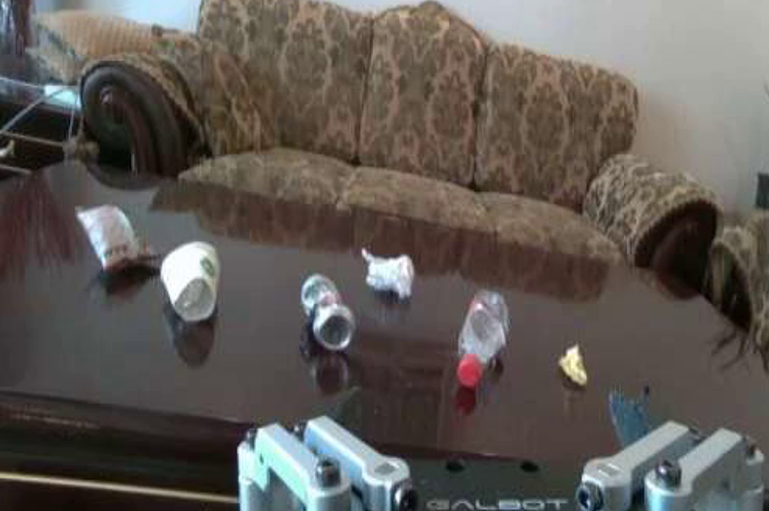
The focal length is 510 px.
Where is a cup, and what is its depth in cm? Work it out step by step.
Pixel: (191, 268)
Endpoints: (163, 281), (217, 281)
Size in pixels = 217 - 163 = 54 px
True size ~ 8.1 cm
Depth = focal length * true size / size in pixels = 510 * 8.1 / 54 = 76.5 cm
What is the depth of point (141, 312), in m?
0.75
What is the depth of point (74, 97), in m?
1.79
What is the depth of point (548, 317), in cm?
105.9
